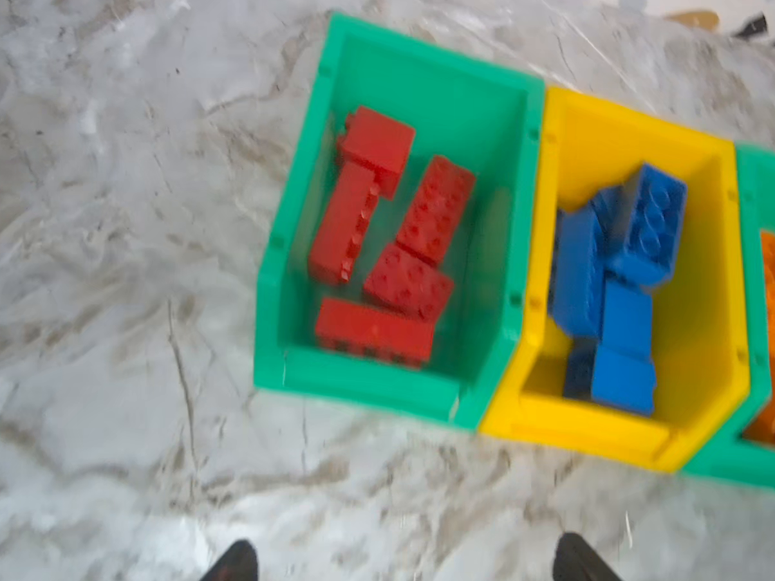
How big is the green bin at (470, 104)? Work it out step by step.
True size ≈ 18.1 cm
Edges: (360, 402), (460, 55)
Size in pixels = √((460 − 360)² + (402 − 55)²) = 361 px
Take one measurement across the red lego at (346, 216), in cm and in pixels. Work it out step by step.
True size ≈ 6.8 cm
Edges: (323, 283), (363, 168)
Size in pixels = √((363 − 323)² + (283 − 168)²) = 122 px
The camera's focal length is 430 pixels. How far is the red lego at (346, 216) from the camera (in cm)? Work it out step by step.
Depth = focal length × true size ÷ size in pixels = 430 × 6.8 ÷ 122 = 24.0 cm
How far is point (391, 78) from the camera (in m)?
0.242
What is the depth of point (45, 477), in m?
0.221
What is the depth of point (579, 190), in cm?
29.5
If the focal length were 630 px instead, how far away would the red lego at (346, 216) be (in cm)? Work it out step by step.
Depth = focal length × true size ÷ size in pixels = 630 × 6.8 ÷ 122 = 35.1 cm
